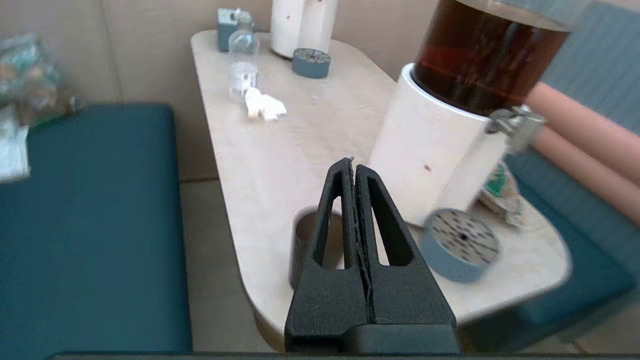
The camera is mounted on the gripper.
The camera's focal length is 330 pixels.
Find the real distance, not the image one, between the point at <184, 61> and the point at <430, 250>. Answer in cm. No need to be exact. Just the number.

120

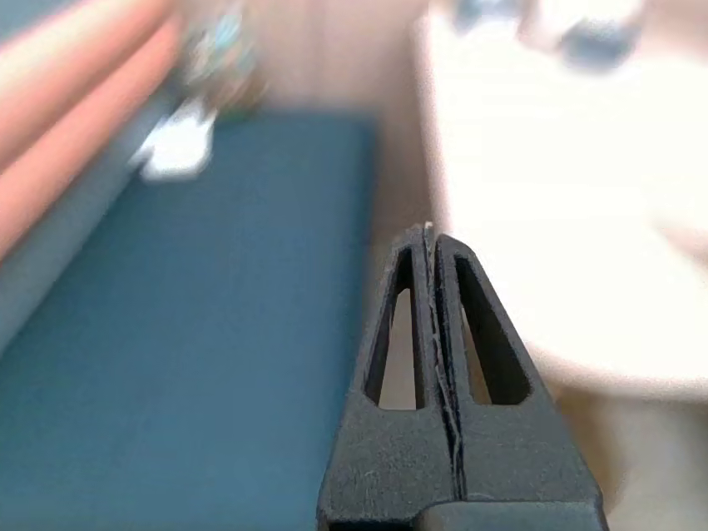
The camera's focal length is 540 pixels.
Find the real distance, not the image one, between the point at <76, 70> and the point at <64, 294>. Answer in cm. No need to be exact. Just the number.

36

